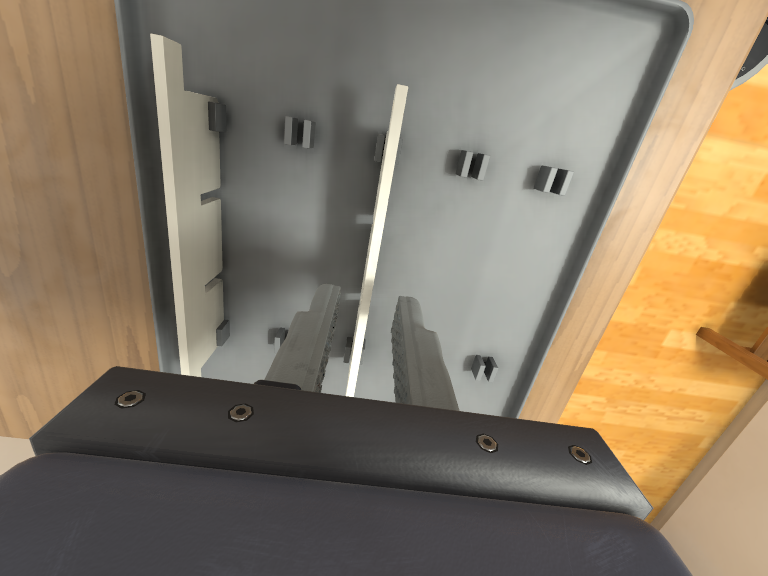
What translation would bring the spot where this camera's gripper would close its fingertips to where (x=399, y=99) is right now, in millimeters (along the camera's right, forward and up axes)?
(15, -19, 91)

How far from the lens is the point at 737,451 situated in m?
1.30

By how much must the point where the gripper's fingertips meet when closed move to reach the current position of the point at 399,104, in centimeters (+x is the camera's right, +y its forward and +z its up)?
(1.5, -1.9, 8.9)

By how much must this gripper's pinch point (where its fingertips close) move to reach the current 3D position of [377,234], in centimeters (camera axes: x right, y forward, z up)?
(0.5, 0.5, 3.7)

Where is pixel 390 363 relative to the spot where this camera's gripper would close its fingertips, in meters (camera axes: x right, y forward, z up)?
(0.013, 0.099, -0.049)

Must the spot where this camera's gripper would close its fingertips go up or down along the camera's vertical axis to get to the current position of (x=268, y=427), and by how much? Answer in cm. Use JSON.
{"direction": "down", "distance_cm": 1.7}

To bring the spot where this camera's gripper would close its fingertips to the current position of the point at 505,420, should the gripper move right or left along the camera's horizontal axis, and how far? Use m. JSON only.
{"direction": "right", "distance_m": 0.036}

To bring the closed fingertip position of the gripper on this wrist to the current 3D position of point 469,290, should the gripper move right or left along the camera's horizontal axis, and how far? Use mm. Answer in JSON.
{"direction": "right", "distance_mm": 69}

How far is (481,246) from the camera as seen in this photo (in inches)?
8.81

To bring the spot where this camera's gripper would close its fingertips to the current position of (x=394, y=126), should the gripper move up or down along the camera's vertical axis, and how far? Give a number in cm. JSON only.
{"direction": "up", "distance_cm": 8.1}

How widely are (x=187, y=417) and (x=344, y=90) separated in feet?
0.60

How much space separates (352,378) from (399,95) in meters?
0.15

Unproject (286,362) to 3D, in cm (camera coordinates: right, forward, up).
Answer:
(-2.9, 10.1, -2.2)

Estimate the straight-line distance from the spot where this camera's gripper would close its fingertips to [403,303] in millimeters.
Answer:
20

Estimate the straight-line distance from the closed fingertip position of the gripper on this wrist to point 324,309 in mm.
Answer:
33

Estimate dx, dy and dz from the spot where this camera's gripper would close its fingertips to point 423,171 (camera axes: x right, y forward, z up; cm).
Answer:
(3.2, 4.0, 8.1)

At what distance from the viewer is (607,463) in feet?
0.23

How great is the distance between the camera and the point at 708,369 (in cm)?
125.1

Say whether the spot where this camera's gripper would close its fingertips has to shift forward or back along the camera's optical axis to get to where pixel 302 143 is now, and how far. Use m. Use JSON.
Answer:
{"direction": "forward", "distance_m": 0.020}

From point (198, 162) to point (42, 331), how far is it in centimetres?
20.1
